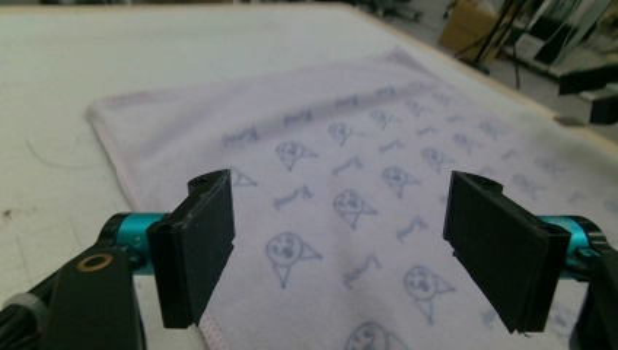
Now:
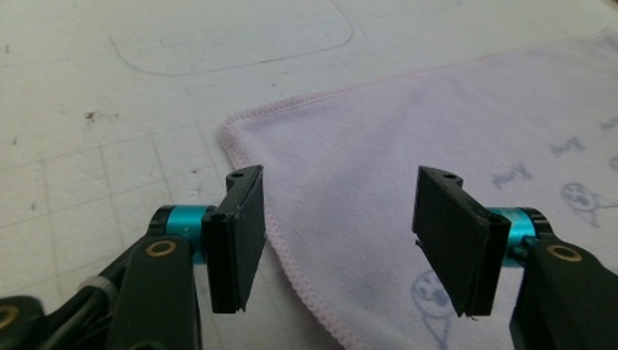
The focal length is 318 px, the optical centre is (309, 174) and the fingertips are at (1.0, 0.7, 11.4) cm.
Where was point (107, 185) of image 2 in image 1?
[26, 273]
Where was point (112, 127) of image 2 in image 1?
[30, 220]
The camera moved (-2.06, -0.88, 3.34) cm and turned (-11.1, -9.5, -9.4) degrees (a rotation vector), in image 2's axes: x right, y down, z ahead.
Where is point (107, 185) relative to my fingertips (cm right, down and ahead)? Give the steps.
In image 1: (26, 273)
Lens distortion: small
Without the rotation = (26, 273) rotated by (11.1, 9.5, 9.4) degrees = (109, 165)
Shift in y = 165 - 185 = -20 px
Pixels from centre = 165 - 174 = -9 px
Depth = (focal length * move down - pixels from centre * move ahead) / shift = (318 * (-0.88) - (-9) * 3.34) / (-20) = (-279.84 - (-30.06)) / (-20) = -249.78 / (-20) = 12.5 cm
Right of the camera = (x - centre x) * depth / focal length = (107 - 309) * 12.5 / 318 = -7.9 cm
Down from the camera = (y - centre y) * depth / focal length = (185 - 174) * 12.5 / 318 = 0.4 cm
Offset = (right, down, depth) - fingertips = (-7.9, 0.4, 12.5) - (1.0, 0.7, 11.4) = (-8.9, -0.3, 1.1) cm
Is that point where the fingertips would close? no
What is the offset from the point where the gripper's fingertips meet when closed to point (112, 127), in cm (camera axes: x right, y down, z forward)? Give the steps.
In image 1: (30, 220)
Lens distortion: small
Without the rotation = (30, 220) rotated by (11.1, 9.5, 9.4) degrees = (113, 120)
Shift in y = 120 - 127 = -7 px, too small to triangulate
Depth by eye: about 13.4 cm
Right of the camera = (x - centre x) * depth / focal length = (112 - 309) * 13.4 / 318 = -8.3 cm
Down from the camera = (y - centre y) * depth / focal length = (127 - 174) * 13.4 / 318 = -2.0 cm
Offset = (right, down, depth) - fingertips = (-8.3, -2.0, 13.4) - (1.0, 0.7, 11.4) = (-9.3, -2.7, 2.0) cm
Is that point where the fingertips would close? no
